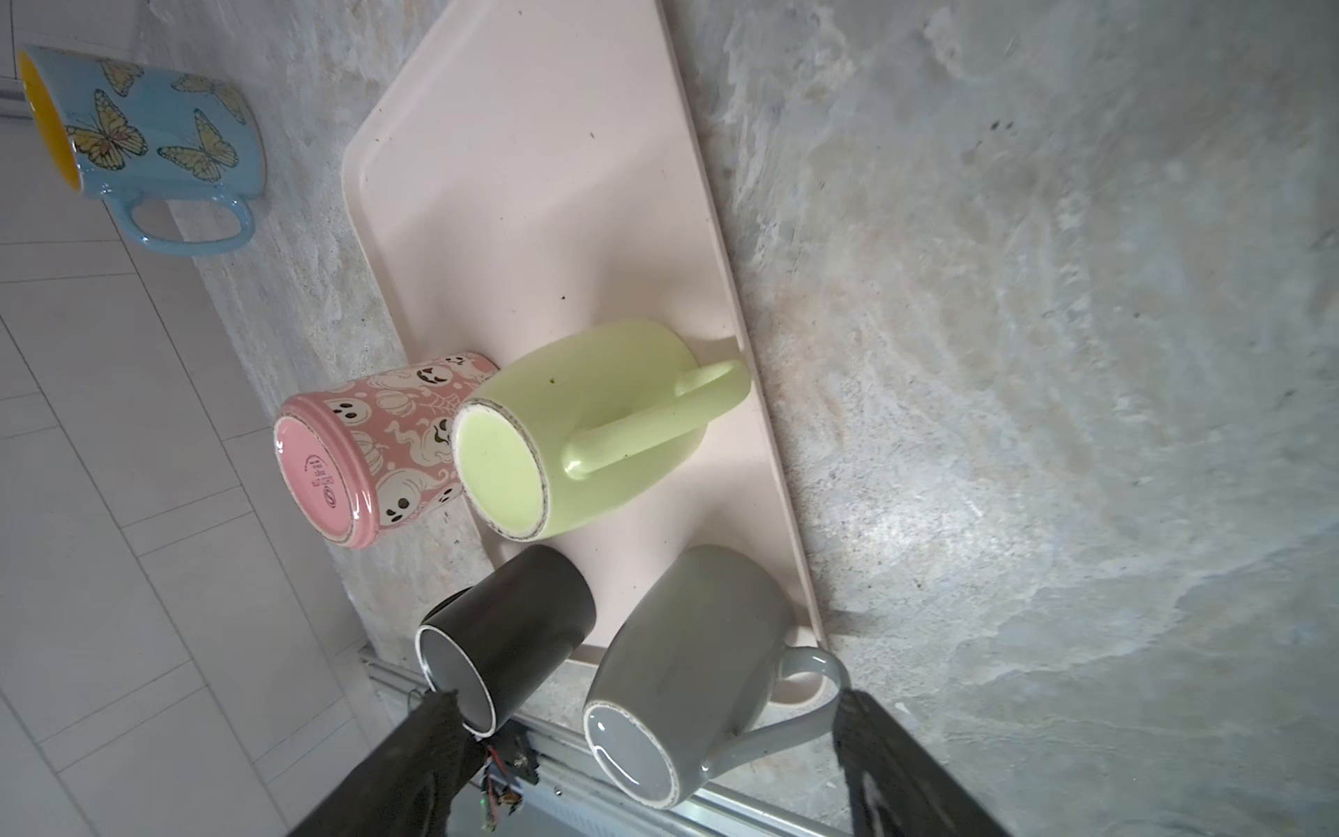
Input: Measured horizontally, which is nearer the left border of the photo: the teal mug @ [146, 132] or the pink mug @ [360, 437]? Return JSON.
Output: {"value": "the teal mug"}
Input: Would the left-right distance between the green handle @ [713, 388] and the pink mug @ [360, 437] start shrinking if the green handle @ [713, 388] rolled toward the left of the picture? Return JSON.
Output: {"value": "yes"}
Input: In a Ken Burns effect going from the green handle @ [713, 388] to the teal mug @ [146, 132], does the view drift left or right? Return JSON.
Output: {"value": "left"}
